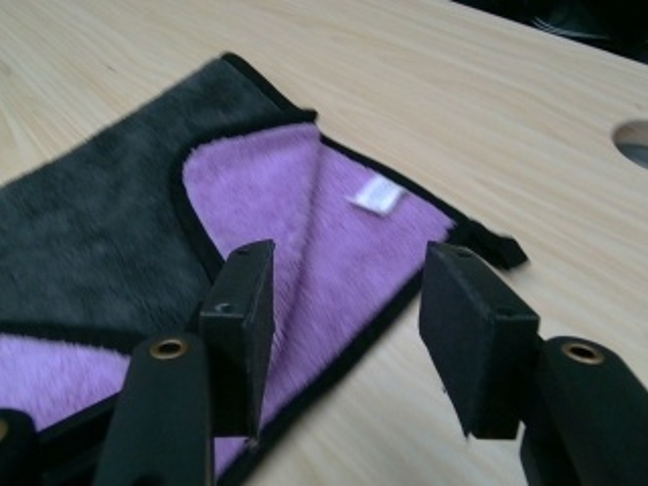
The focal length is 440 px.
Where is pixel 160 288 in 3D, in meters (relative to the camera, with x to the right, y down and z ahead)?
(-0.072, 0.020, 0.190)

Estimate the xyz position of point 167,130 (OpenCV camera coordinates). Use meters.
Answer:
(-0.092, -0.065, 0.252)

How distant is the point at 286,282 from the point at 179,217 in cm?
6.6

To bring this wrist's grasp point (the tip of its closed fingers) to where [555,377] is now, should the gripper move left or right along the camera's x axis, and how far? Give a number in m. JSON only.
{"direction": "right", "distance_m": 0.029}

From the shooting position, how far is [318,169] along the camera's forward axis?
0.246 metres

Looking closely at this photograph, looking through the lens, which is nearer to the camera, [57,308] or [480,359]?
[480,359]

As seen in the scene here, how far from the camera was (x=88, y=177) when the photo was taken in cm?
23.0

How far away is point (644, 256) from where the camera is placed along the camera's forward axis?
0.212m

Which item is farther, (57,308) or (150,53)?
(150,53)

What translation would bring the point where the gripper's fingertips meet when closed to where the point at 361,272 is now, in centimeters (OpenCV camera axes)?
(1.3, 0.7, 8.9)

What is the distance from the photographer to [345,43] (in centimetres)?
34.1

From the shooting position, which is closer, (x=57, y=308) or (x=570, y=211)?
(x=57, y=308)

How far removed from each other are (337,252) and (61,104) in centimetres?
23.2

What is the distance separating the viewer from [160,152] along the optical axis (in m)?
0.243

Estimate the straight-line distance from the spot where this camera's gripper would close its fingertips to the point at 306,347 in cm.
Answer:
7.6

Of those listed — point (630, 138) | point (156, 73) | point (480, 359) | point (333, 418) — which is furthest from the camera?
point (156, 73)

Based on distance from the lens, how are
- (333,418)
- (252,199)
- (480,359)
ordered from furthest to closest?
(252,199) > (333,418) > (480,359)

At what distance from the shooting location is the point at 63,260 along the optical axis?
199 millimetres

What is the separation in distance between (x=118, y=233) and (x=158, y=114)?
87 millimetres

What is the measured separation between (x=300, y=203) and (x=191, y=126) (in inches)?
3.51

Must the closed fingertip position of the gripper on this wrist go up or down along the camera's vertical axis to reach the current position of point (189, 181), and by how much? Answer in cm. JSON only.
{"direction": "up", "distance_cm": 3.9}

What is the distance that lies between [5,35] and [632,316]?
489 mm

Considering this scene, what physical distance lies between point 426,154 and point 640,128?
13.9 cm

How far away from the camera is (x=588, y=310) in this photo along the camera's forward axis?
0.194m

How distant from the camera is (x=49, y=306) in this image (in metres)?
0.184

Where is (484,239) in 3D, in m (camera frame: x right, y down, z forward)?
(0.075, -0.001, 0.209)

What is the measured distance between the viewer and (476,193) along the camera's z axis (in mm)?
239
